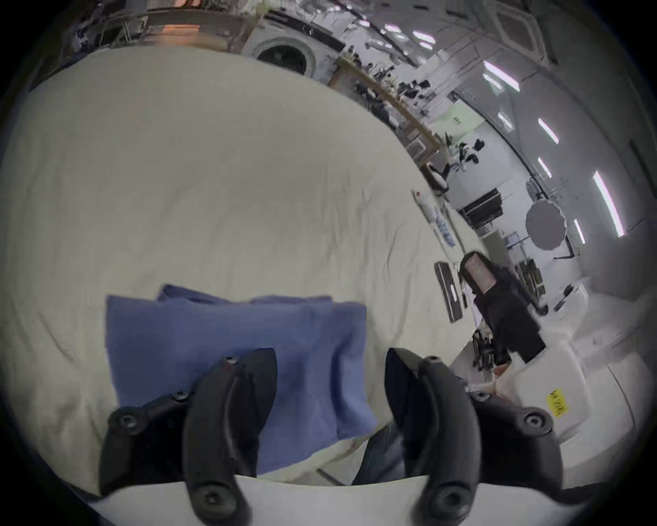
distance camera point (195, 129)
7.9 inches
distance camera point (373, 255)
12.7 inches
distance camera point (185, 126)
7.5 inches
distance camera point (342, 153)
16.1 inches
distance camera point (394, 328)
11.1 inches
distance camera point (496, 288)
5.6 inches
